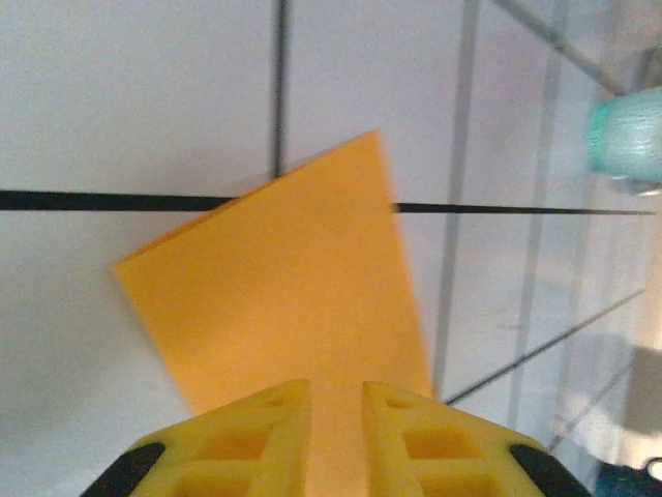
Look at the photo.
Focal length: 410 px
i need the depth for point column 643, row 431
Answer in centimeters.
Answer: It's roughly 60 cm from the lens.
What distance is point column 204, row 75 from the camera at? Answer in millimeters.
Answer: 102 mm.
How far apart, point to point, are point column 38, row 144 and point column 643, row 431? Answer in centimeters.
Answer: It comes to 79 cm.
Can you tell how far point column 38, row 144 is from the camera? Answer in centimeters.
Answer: Point column 38, row 144 sits about 8 cm away.
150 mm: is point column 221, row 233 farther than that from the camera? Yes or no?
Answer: no
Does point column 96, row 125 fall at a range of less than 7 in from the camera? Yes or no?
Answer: yes
